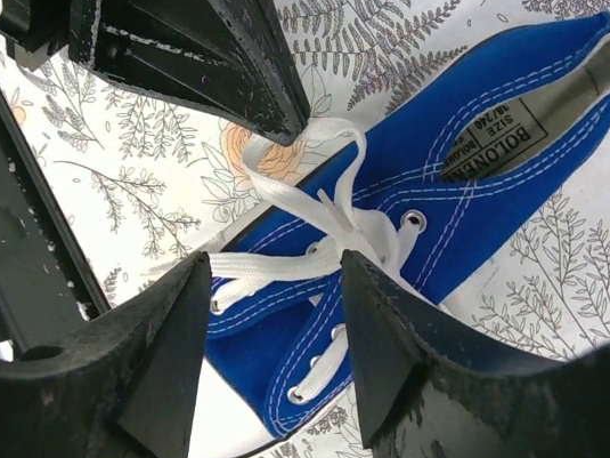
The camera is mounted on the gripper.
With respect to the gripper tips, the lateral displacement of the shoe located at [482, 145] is 3.5 in right.
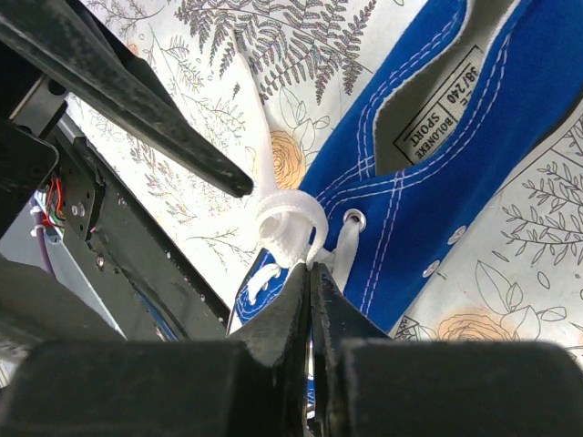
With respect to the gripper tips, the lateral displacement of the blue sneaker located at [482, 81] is 1.8 in right.
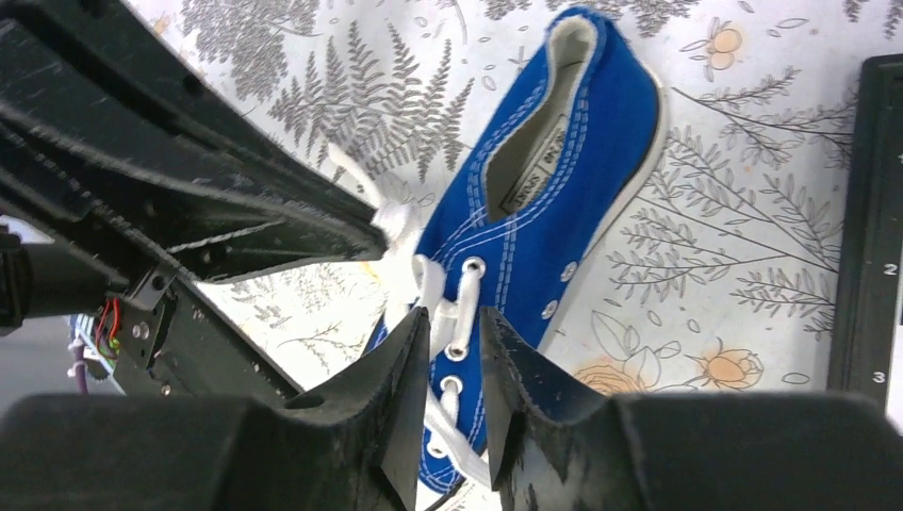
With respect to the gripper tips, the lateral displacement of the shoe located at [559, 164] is 1.4 in right.
